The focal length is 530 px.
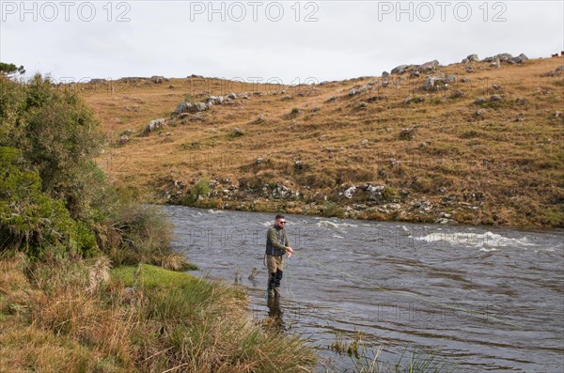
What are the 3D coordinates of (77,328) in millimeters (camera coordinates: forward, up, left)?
(7672, -2049, 2951)

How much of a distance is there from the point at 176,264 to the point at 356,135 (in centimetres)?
3426

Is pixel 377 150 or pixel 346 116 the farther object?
pixel 346 116

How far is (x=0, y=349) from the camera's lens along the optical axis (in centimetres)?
644

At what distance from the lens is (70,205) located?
14.7m

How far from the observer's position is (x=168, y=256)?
714 inches

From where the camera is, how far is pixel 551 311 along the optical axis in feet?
48.7

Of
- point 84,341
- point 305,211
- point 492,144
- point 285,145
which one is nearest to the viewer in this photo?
point 84,341

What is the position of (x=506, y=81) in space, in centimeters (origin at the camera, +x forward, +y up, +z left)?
(5638, 1117, -2378)

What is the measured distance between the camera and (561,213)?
3077 cm

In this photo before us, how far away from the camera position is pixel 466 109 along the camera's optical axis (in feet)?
167

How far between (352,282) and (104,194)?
856 centimetres

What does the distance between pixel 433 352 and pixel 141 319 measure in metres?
6.27

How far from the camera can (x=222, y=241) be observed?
24.7 metres

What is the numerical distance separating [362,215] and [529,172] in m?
12.5

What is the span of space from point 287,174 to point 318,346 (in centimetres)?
3131

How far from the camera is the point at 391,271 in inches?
768

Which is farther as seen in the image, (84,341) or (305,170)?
(305,170)

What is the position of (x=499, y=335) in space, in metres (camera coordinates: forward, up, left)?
(12.74, -3.58, -5.22)

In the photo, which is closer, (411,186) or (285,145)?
(411,186)

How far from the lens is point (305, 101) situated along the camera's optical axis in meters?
72.2

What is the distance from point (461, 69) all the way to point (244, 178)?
3810cm

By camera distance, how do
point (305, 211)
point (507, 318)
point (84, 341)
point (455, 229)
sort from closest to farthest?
point (84, 341) < point (507, 318) < point (455, 229) < point (305, 211)
